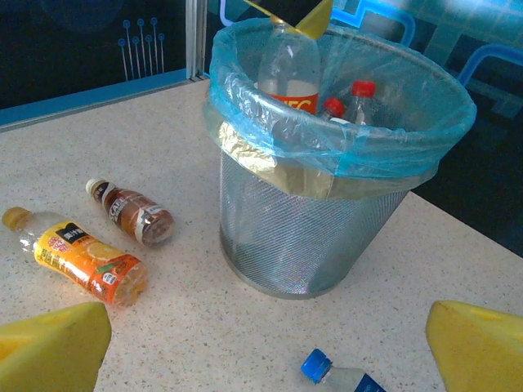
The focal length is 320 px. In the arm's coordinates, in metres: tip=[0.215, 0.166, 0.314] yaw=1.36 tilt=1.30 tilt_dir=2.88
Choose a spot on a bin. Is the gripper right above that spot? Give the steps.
Bin: at (327, 237)
Where the gripper would land: below the picture
Error right in the picture ≈ 0.089 m
Error up in the picture ≈ 0.171 m
Picture right, in the arm's axes = (cos(yaw), sin(yaw)) = (cos(1.36), sin(1.36)) = (0.209, 0.978)
Picture up, in the arm's axes = (-sin(yaw), cos(yaw)) = (-0.978, 0.209)
Move = error right × picture right + error up × picture up = 0.089 × (0.209, 0.978) + 0.171 × (-0.978, 0.209) = (-0.149, 0.123) m
New position = tip + move = (0.215, 0.166) + (-0.149, 0.123) = (0.066, 0.289) m
Distance to move = √((-0.149)² + 0.123²) = 0.193 m
Lined up (within 0.02 m)? 0.193 ≥ 0.02, so no
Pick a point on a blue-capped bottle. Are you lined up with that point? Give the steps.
Blue-capped bottle: at (327, 377)
Where the gripper would land: below the picture
Error right in the picture ≈ 0.110 m
Error up in the picture ≈ 0.078 m
Picture right, in the arm's axes = (cos(yaw), sin(yaw)) = (cos(1.36), sin(1.36)) = (0.209, 0.978)
Picture up, in the arm's axes = (-sin(yaw), cos(yaw)) = (-0.978, 0.209)
Move = error right × picture right + error up × picture up = 0.110 × (0.209, 0.978) + 0.078 × (-0.978, 0.209) = (-0.053, 0.124) m
New position = tip + move = (0.215, 0.166) + (-0.053, 0.124) = (0.162, 0.290) m
Distance to move = √((-0.053)² + 0.124²) = 0.135 m
Lined up (within 0.02 m)? 0.135 ≥ 0.02, so no
